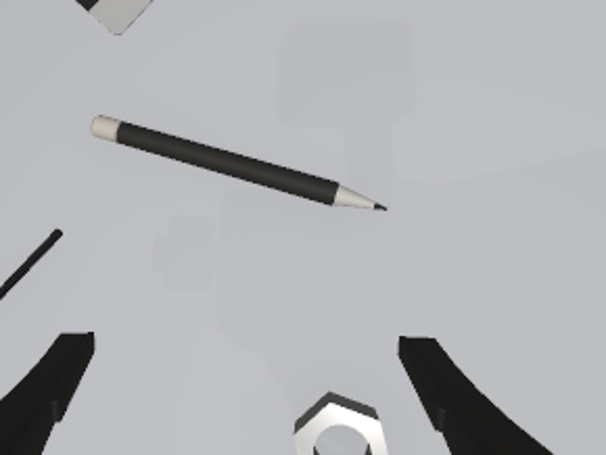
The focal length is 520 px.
Q: How distant is the pen at (230, 163) from the surface at (207, 453)? Report lengths in cm. Digits only.
A: 9.7
Q: I'm checking: the pen at (230, 163) further than 20 cm from the camera?
A: no
Q: i need the depth for the surface at (494, 188)
Report lengths in cm. Digits only.
A: 17.9
Q: Distance, the surface at (364, 94) to the surface at (15, 157)? Report lengths in cm. Digits only.
A: 13.3
